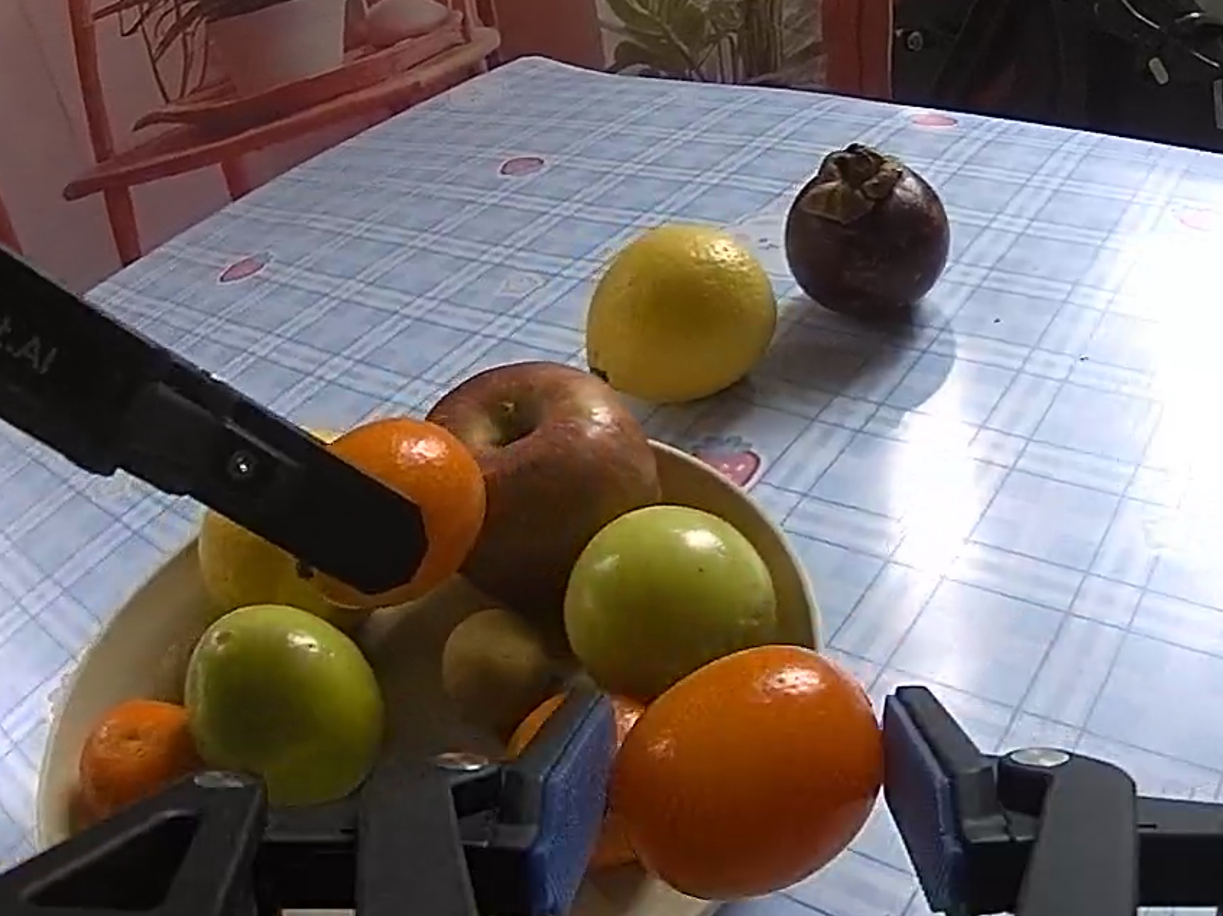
**is the yellow lemon @ column 680, row 311 thinner than 0.03 meters across**
nope

**How far is the green apple @ column 672, row 591 from where the picture was taken, in m?**
around 0.227 meters

**Need to know the nearer one: the red apple @ column 551, row 435 or the yellow lemon @ column 680, row 311.**
the red apple

